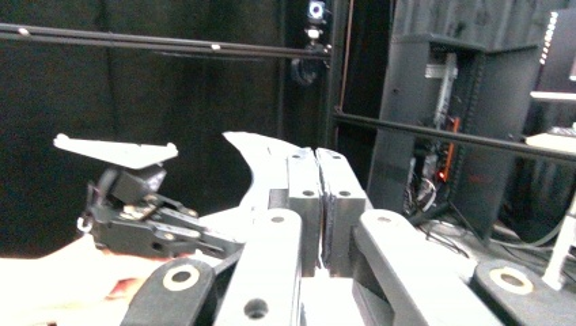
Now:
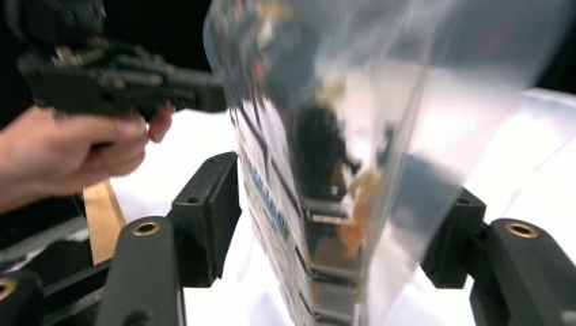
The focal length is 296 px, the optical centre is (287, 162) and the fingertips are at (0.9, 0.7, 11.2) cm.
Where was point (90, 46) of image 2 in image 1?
[146, 203]
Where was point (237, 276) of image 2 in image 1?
out of view
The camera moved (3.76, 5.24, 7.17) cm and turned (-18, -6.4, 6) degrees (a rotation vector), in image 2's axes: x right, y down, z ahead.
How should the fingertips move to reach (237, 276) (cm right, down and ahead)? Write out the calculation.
Match in image 1: out of view, so can't triangulate
Depth: about 25.0 cm
Right of the camera = (x - centre x) * depth / focal length = (237 - 287) * 25.0 / 296 = -4.2 cm
Down from the camera = (y - centre y) * depth / focal length = (276 - 162) * 25.0 / 296 = 9.6 cm
From the fingertips = (right, down, depth) - fingertips = (-4.2, 9.6, 25.0) - (0.9, 0.7, 11.2) = (-5.1, 8.9, 13.8) cm
Would the fingertips close on that exact spot? no
